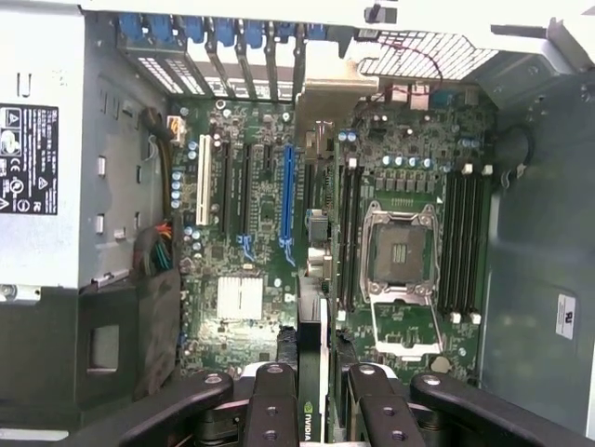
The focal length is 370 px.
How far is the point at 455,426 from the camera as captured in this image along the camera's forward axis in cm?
9.3

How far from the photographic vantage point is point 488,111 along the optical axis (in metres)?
0.366

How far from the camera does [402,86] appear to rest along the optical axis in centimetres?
33.6

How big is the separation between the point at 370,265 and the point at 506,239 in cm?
13.0

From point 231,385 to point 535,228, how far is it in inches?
12.01

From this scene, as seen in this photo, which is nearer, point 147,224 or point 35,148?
point 35,148

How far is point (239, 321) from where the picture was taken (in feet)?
1.212

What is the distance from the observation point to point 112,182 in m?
0.260

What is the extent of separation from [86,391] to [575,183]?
1.176 ft

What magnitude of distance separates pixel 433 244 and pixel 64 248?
0.317m

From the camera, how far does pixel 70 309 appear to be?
0.721 ft

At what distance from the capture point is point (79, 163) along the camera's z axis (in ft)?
0.712

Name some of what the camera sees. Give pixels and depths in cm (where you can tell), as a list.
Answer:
- gpu (306,424)
- motherboard (242,297): 36.4 cm

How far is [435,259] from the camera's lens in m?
0.369

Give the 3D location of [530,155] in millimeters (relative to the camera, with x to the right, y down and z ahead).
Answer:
(202, -63, 313)

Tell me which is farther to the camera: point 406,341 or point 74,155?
point 406,341

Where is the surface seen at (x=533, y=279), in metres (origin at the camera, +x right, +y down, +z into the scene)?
(0.199, 0.044, 0.304)

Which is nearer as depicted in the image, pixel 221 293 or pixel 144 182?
pixel 144 182
